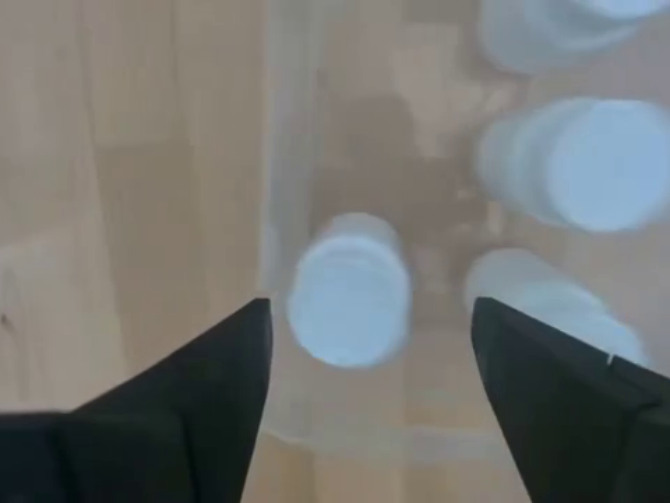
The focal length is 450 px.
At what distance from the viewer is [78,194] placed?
215 mm

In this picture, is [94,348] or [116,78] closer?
[116,78]

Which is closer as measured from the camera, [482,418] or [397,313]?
[397,313]

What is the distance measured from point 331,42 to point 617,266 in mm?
165

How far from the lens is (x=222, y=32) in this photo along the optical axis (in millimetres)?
195

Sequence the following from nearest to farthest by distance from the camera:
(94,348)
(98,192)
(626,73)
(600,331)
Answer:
(600,331), (626,73), (98,192), (94,348)

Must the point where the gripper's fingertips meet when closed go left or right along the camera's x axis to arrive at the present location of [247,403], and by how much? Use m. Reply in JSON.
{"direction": "left", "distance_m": 0.025}

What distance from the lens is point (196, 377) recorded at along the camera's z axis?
0.219 feet

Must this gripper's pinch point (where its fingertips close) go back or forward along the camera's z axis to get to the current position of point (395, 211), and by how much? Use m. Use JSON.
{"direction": "forward", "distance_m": 0.100}

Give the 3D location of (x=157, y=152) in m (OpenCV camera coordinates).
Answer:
(-0.083, -0.046, 0.208)

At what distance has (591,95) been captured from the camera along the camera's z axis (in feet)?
0.636

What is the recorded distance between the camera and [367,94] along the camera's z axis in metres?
0.198

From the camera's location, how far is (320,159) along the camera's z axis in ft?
0.675

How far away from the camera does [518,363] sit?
0.274 ft

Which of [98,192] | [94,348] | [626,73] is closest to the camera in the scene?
[626,73]

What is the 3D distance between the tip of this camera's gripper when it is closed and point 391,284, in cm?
3.4

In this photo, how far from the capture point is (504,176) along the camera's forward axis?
0.511 feet

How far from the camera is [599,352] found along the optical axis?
7.8 centimetres

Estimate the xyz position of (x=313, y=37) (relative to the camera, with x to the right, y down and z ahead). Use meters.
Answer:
(-0.009, -0.092, 0.193)

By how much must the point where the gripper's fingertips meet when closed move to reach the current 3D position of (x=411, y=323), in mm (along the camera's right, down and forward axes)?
(29, 17, 113)

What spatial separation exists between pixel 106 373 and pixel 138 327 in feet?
0.114

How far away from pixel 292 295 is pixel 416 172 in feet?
0.308

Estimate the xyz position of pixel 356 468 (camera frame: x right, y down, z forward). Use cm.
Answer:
(1.2, 11.7, 24.4)

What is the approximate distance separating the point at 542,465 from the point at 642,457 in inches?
0.96

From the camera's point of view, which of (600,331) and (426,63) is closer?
(600,331)

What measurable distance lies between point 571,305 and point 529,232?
0.072 metres

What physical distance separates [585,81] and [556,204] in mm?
100
